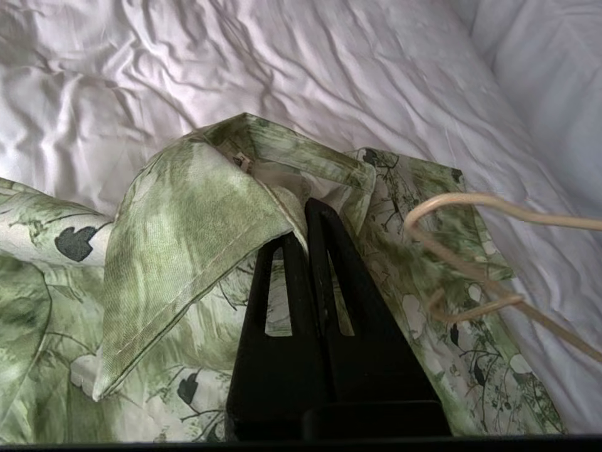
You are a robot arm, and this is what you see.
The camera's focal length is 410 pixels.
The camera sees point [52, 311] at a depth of 27.5 centimeters.
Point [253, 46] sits 50.6 centimeters from the camera.
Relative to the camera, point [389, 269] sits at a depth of 42.5 centimeters.
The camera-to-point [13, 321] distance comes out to 25.4 centimeters.
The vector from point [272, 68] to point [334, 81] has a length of 8.5 centimeters.
